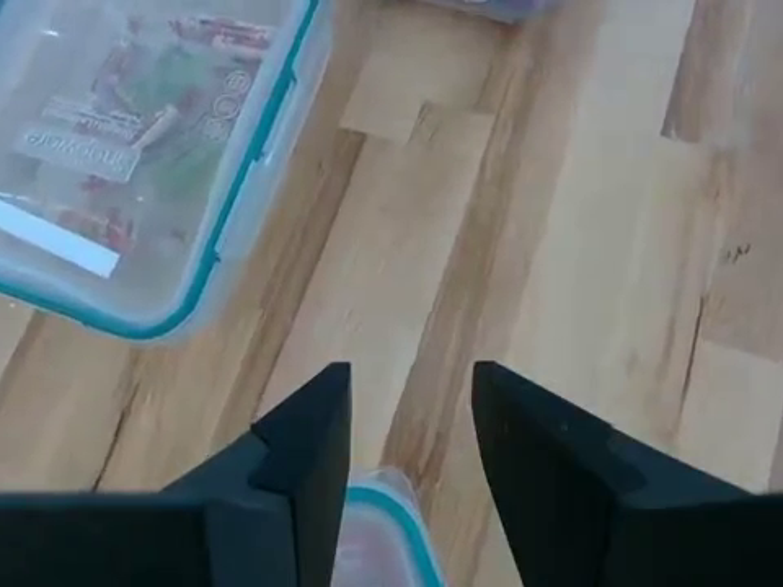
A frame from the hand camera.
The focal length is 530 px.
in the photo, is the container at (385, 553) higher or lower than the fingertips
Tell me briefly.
In the photo, the container at (385, 553) appears lower than the fingertips.

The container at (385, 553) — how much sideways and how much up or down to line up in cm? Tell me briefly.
Move 0 cm to the left and 10 cm down.

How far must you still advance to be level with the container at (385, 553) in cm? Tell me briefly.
6 cm or so.

